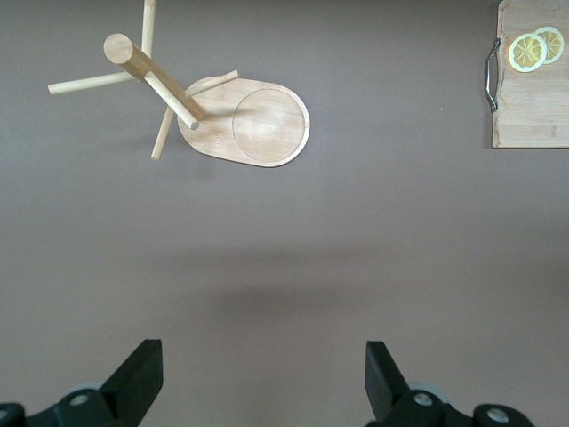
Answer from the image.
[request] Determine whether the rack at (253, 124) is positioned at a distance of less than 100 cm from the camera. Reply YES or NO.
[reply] YES
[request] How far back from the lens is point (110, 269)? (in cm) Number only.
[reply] 59.5
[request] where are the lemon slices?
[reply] on the wooden board with the metal handle
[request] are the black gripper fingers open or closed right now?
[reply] they're open, with a wide gap between them.
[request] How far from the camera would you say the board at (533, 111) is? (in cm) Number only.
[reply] 56.7
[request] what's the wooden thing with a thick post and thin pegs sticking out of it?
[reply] it looks like a wooden mug rack.
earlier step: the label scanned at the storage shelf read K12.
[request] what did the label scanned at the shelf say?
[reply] K12
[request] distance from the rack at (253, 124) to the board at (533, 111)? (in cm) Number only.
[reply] 46.5
